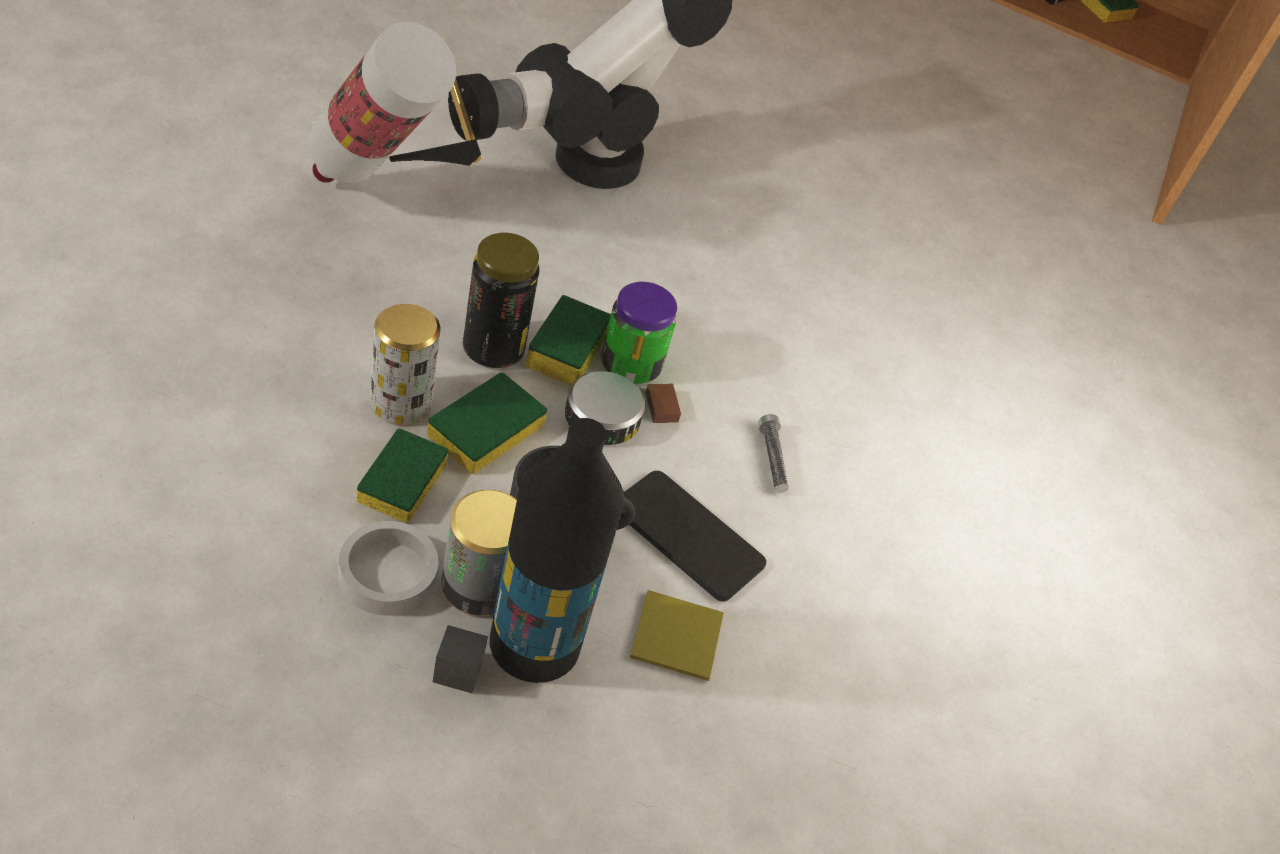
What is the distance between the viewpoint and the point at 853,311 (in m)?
1.698

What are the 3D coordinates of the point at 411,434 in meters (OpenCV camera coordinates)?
(-0.236, 0.008, 1.399)

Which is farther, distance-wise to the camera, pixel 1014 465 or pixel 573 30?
pixel 573 30

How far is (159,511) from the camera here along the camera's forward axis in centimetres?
131.0

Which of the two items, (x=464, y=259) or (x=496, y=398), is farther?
(x=464, y=259)

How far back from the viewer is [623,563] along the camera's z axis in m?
1.375

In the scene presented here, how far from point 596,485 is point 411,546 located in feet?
1.054

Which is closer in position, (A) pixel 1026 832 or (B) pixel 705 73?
(A) pixel 1026 832

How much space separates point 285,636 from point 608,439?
0.405 metres

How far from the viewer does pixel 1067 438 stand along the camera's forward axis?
1.621 meters

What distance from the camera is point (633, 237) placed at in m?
1.711

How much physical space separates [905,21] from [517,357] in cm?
105.5

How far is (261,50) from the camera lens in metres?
1.817

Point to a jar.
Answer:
[501,300]

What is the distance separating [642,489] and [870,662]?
11.61 inches

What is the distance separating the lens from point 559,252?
1.666 metres

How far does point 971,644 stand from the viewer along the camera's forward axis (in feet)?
4.568

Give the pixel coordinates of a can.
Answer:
[607, 404]

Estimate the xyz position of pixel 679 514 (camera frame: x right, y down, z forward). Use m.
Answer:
(0.041, 0.092, 1.420)
